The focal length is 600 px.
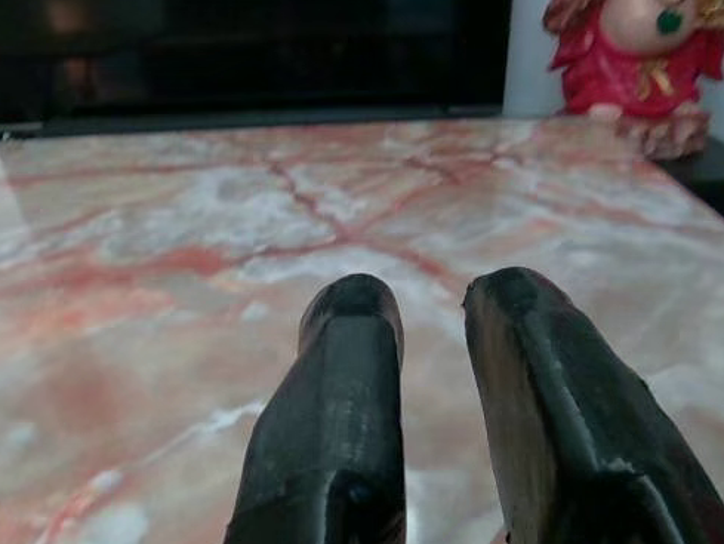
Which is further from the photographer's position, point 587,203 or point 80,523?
point 587,203

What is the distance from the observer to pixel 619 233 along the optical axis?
45.9 centimetres

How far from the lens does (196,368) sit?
329 mm

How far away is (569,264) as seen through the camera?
419mm

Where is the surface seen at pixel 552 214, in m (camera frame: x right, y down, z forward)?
(0.158, -0.047, 0.496)

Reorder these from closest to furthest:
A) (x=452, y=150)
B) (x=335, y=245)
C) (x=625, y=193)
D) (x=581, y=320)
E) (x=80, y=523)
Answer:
(x=581, y=320), (x=80, y=523), (x=335, y=245), (x=625, y=193), (x=452, y=150)

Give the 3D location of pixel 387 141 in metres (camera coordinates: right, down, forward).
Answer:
(0.029, -0.151, 0.697)

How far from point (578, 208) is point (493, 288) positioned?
0.444 m

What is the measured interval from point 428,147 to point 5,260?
43.2 cm

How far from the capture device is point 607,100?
108.9cm

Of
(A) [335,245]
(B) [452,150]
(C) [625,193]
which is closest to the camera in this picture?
(A) [335,245]

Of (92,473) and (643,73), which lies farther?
(643,73)

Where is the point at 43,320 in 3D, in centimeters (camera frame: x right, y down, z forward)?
(-20.8, 3.2, 37.9)

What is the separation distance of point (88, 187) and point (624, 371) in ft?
2.051

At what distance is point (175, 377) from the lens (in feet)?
1.056

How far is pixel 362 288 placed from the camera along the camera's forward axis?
0.094m

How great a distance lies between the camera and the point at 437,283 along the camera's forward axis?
0.399m

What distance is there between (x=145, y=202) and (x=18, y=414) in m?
0.294

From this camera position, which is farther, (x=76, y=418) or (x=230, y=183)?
(x=230, y=183)

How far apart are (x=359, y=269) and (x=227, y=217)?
0.156m

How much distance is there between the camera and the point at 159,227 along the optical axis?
0.504 metres

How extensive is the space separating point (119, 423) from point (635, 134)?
1047 mm

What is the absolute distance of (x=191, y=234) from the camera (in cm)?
48.5
